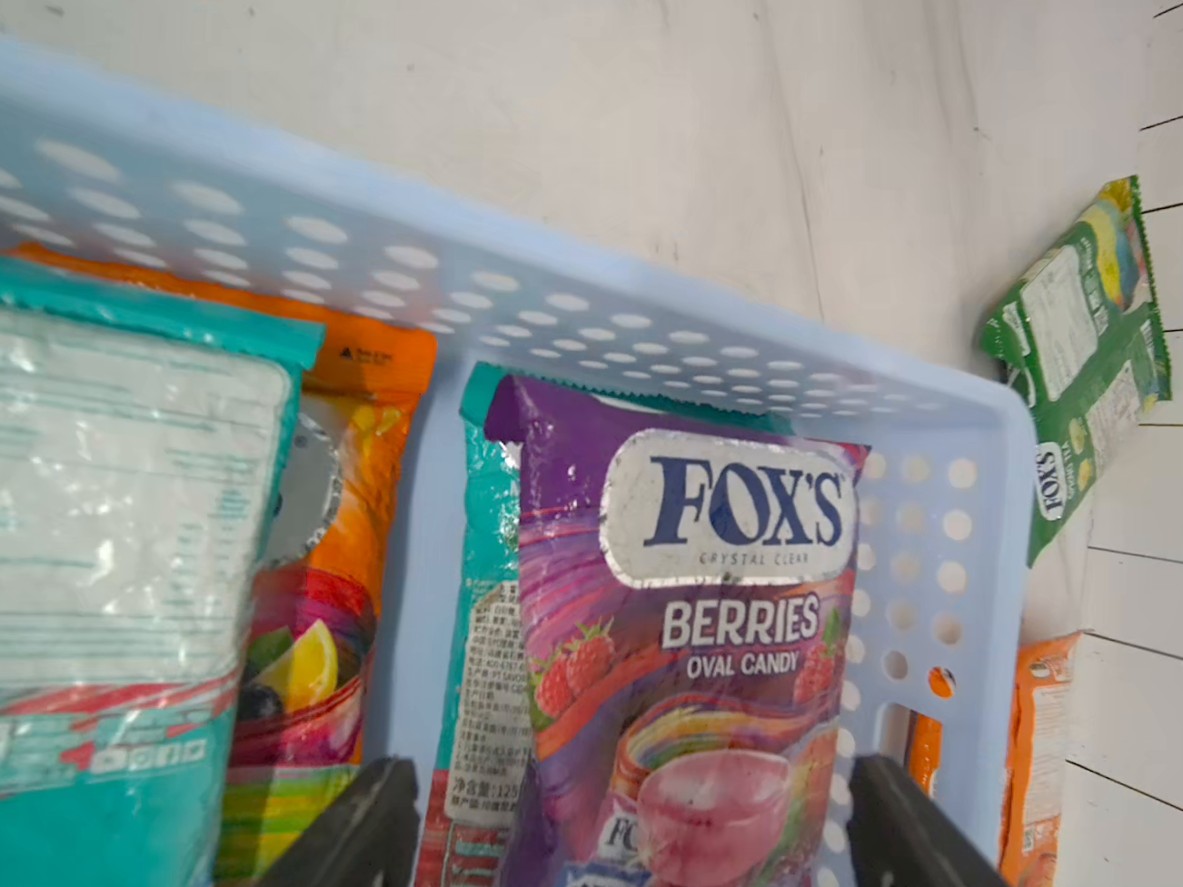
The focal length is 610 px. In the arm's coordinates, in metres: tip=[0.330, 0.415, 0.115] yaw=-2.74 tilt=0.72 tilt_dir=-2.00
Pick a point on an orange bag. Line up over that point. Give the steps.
Orange bag: pixel (322, 580)
Where the gripper would land: (542, 706)
Gap right in the picture ≈ -0.036 m
Gap up in the picture ≈ 0.020 m
Picture right, in the arm's axes = (cos(yaw), sin(yaw)) = (cos(-2.74), sin(-2.74)) = (-0.920, -0.391)
Picture up, in the arm's axes = (-sin(yaw), cos(yaw)) = (0.391, -0.920)
Move = gap right × picture right + gap up × picture up = -0.036 × (-0.920, -0.391) + 0.020 × (0.391, -0.920) = (0.041, -0.004) m
Target = tip + move = (0.330, 0.415) + (0.041, -0.004) = (0.371, 0.411) m
Length of the move = √(0.041² + (-0.004)²) = 0.041 m
Lined up before moving (within 0.02 m)? 0.041 ≥ 0.02, so no
